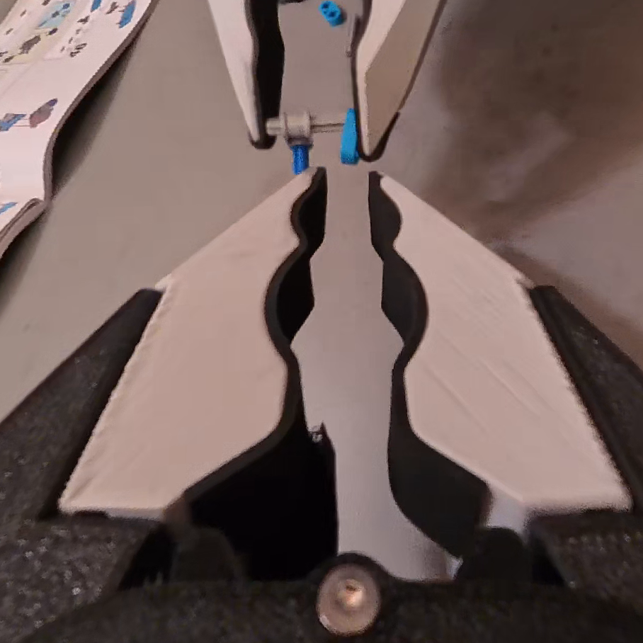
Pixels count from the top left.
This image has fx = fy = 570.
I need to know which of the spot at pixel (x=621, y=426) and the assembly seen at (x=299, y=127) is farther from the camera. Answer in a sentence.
I think the assembly seen at (x=299, y=127).
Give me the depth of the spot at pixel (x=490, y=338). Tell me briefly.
Close to 8.5 centimeters.
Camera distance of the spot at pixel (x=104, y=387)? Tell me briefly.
Estimated at 8.2 centimeters.
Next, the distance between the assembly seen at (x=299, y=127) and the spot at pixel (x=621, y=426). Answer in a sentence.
That's roughly 10.9 centimeters.
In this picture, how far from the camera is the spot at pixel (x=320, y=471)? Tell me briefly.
17.7 centimeters or so.
